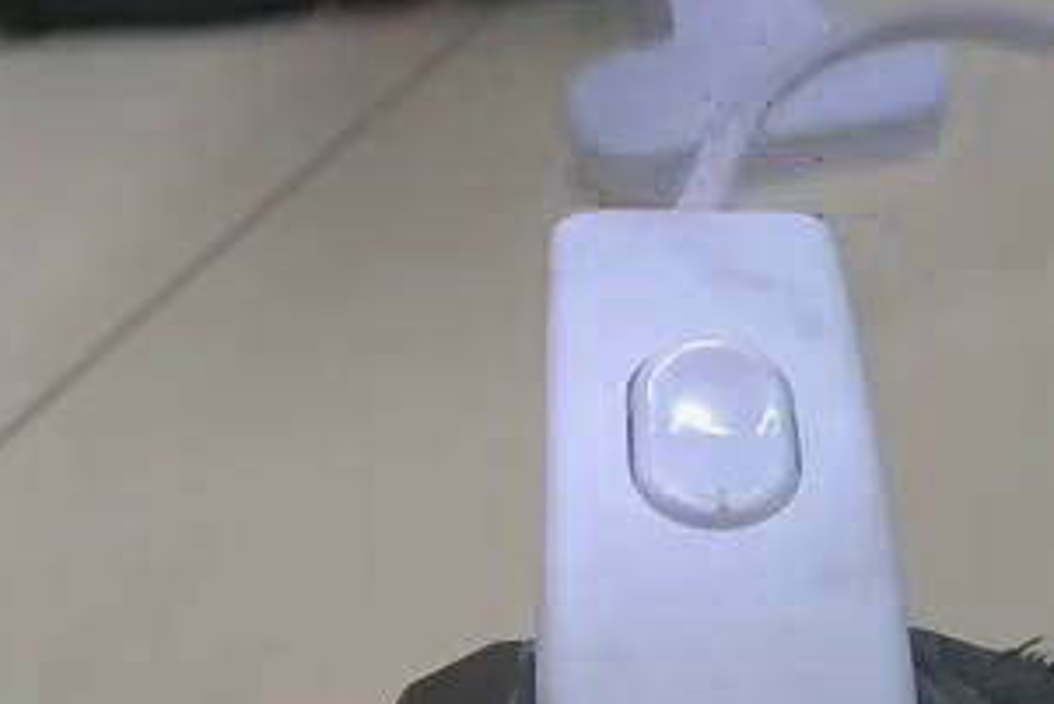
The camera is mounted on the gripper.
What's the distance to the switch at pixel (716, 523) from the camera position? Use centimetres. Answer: 9.0 centimetres
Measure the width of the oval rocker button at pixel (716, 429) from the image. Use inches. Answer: 0.5 inches
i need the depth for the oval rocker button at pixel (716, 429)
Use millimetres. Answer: 94 millimetres
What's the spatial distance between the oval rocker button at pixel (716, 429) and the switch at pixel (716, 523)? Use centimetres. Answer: 0.7 centimetres
